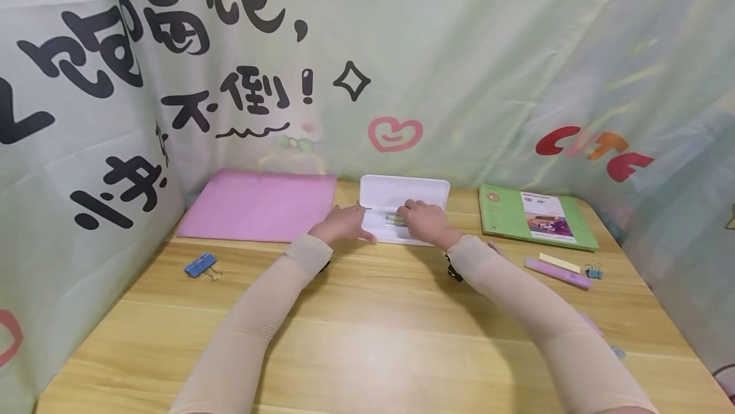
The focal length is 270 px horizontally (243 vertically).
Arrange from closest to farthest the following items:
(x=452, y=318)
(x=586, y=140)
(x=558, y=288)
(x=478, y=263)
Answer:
(x=478, y=263) → (x=452, y=318) → (x=558, y=288) → (x=586, y=140)

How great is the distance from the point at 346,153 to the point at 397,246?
0.28 meters

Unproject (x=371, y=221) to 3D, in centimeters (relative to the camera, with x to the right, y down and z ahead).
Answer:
(1.9, 3.8, 62.1)

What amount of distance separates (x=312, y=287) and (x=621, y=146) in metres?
0.72

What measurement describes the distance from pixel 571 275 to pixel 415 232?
0.32 metres

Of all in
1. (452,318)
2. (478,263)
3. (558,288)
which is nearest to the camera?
(478,263)

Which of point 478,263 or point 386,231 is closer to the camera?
point 478,263

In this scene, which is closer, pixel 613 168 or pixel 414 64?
pixel 414 64

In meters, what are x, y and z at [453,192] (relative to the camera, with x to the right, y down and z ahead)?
(0.253, -0.043, 0.749)

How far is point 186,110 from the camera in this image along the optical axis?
1.717ft

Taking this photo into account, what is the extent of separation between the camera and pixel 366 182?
61.5 cm

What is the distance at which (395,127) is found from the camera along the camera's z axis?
584 millimetres

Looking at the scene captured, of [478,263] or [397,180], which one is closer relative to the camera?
[478,263]

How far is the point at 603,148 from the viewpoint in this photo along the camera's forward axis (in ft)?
1.95

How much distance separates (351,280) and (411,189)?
253 mm

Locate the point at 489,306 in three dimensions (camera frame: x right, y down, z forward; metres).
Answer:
(0.228, 0.199, 0.483)

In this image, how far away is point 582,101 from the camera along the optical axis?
1.656ft

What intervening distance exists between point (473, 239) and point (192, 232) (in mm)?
577

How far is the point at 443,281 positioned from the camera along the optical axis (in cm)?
51.9

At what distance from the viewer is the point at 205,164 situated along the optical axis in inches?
25.43

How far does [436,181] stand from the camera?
0.60 metres

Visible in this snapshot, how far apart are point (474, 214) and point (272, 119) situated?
54.2 centimetres

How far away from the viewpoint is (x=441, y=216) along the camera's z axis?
0.51 metres
